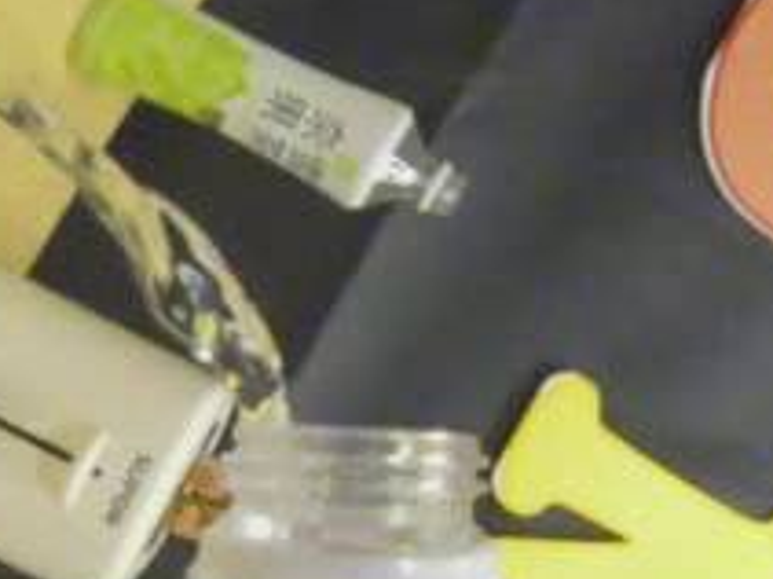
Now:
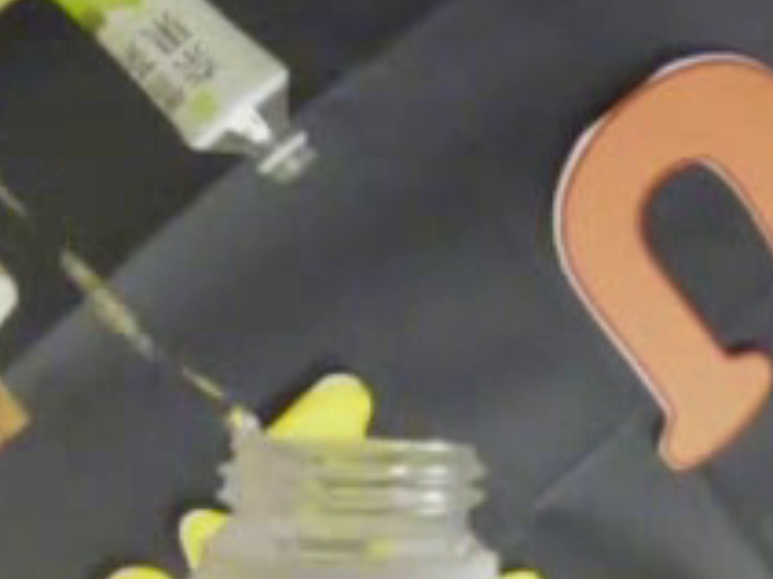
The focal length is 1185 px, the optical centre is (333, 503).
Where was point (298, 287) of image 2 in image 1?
[493, 305]
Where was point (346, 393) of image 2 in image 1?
[571, 390]
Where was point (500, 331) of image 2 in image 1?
[696, 286]
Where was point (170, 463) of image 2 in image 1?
hidden
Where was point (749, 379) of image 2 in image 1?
out of view
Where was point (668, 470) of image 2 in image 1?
out of view
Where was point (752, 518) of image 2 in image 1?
out of view
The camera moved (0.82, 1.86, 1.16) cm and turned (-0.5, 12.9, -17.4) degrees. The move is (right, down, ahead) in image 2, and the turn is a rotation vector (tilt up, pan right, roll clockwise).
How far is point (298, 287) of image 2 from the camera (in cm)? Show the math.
Same point in image 1: (493, 305)
Lens distortion: too large to triangulate
Estimated depth ~ 79.7 cm
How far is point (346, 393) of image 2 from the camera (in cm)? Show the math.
Same point in image 1: (571, 390)
Lens distortion: too large to triangulate
Estimated depth ~ 82.0 cm
